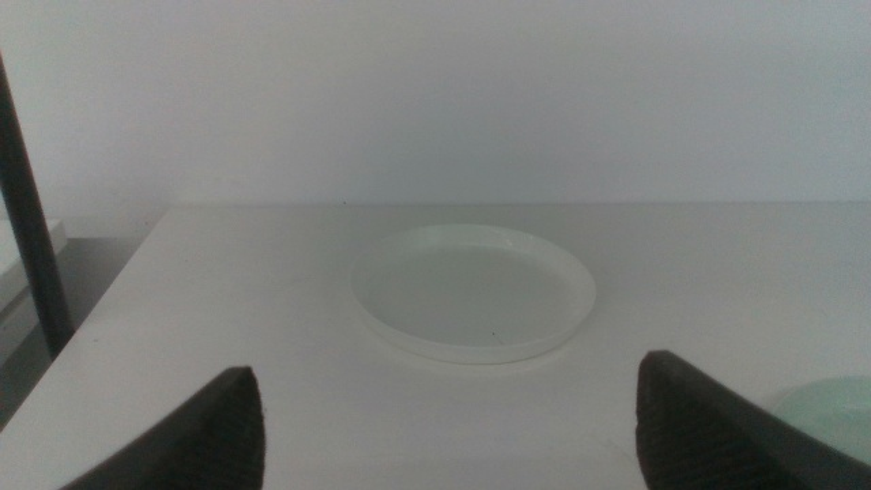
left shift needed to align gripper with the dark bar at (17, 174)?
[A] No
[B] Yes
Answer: B
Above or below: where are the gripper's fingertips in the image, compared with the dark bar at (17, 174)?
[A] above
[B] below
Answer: B
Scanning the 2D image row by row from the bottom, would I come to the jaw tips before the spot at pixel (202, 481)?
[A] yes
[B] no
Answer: B
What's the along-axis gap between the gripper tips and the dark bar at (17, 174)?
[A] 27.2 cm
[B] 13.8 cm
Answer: A
